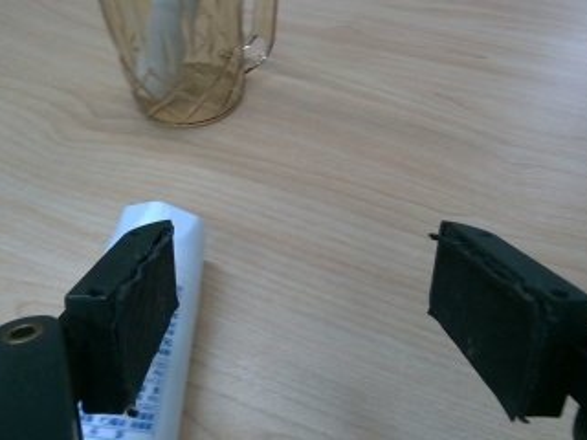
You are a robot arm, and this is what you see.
what depth is the spot at (188, 395) at
[centimeters]
Answer:
14.6
Compute the depth of the spot at (569, 175) in camera coordinates. [centimeters]
Answer:
22.2
distance from the spot at (376, 138) to the spot at (173, 48) (centimeters)?
Answer:
12.2
Checking: how far is the spot at (173, 48) from my camera right now (centimeters)?
Answer:
20.2
Given the spot at (376, 138) and the spot at (503, 43), return the one farther from the camera.
Answer:
spot at (503, 43)
How far away does the spot at (314, 22) sit from the point where this was shot (centimeters)?
Answer:
31.6
Along the viewing direction, how far away is the spot at (443, 182) (centimeters)?
Answer:
21.5
Measure how far the spot at (188, 395) and the spot at (443, 182) are from each other. [centimeters]
Answer:
16.1
